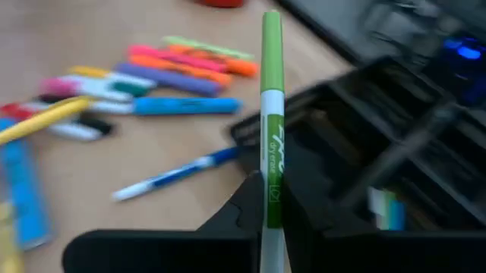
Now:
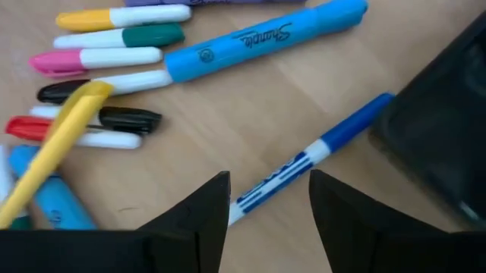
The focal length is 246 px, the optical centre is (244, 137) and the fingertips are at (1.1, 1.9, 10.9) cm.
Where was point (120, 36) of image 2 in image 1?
[110, 83]
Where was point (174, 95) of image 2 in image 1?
[129, 121]
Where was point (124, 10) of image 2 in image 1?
[118, 74]
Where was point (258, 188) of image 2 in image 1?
[165, 173]
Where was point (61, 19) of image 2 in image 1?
[75, 67]
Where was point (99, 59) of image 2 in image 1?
[91, 91]
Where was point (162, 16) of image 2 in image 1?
[140, 82]
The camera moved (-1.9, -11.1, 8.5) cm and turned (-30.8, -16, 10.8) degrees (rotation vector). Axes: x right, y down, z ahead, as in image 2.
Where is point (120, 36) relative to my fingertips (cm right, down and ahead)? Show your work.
In image 1: (110, 83)
Lens distortion: small
With the camera's turn undone = (110, 83) rotated by (30.8, 16, -10.8) degrees = (145, -45)
Parallax in y = -45 - 36 = -81 px
Pixels from centre = -45 - 137 = -182 px
Depth = (focal length × move down - pixels from centre × move ahead) / parallax = (246 × (-11.1) - (-182) × 8.5) / (-81) = (-2730.6 - (-1547)) / (-81) = -1183.6 / (-81) = 14.6 cm
Right of the camera = (x - centre x) × depth / focal length = (120 - 244) × 14.6 / 246 = -7.4 cm
Down from the camera = (y - centre y) × depth / focal length = (36 - 137) × 14.6 / 246 = -6.0 cm
From the fingertips = (right, down, depth) - fingertips = (-7.4, -6.0, 14.6) - (1.1, 1.9, 10.9) = (-8.5, -7.9, 3.7) cm
Between the fingers? no
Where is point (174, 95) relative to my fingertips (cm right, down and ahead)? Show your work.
In image 1: (129, 121)
Lens distortion: small
With the camera's turn undone = (129, 121) rotated by (30.8, 16, -10.8) degrees = (179, -3)
Parallax in y = -3 - 95 = -98 px
Pixels from centre = -3 - 137 = -140 px
Depth = (focal length × move down - pixels from centre × move ahead) / parallax = (246 × (-11.1) - (-140) × 8.5) / (-98) = (-2730.6 - (-1190)) / (-98) = -1540.6 / (-98) = 15.7 cm
Right of the camera = (x - centre x) × depth / focal length = (174 - 244) × 15.7 / 246 = -4.5 cm
Down from the camera = (y - centre y) × depth / focal length = (95 - 137) × 15.7 / 246 = -2.7 cm
From the fingertips = (right, down, depth) - fingertips = (-4.5, -2.7, 15.7) - (1.1, 1.9, 10.9) = (-5.6, -4.6, 4.8) cm
Between the fingers? no
